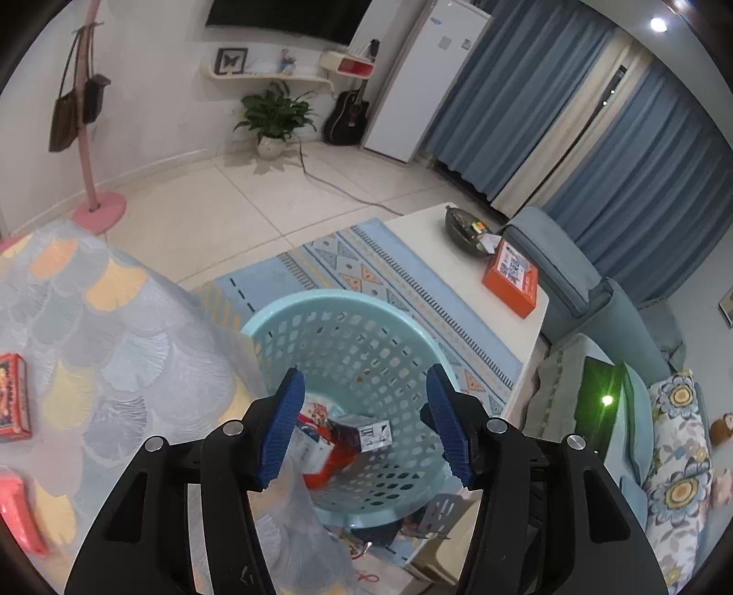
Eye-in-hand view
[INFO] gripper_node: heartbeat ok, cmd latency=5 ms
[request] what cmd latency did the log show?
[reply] The log shows a command latency of 5 ms.
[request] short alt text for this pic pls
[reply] Gripper above a basket in a living room
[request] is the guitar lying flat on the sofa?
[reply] No, the guitar is standing upright on the floor by the wall, next to the tall white fridge.
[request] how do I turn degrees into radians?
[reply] Multiply the degrees by pi and divide by 180.
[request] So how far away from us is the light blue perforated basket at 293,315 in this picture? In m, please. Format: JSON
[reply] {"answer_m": 0.3}
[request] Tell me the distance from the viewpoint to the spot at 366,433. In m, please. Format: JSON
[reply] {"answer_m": 0.4}
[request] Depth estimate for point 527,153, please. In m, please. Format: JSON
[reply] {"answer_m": 1.9}
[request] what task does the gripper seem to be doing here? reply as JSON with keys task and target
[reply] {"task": "moving small packaged items into or out of a basket", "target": "perforated plastic basket"}
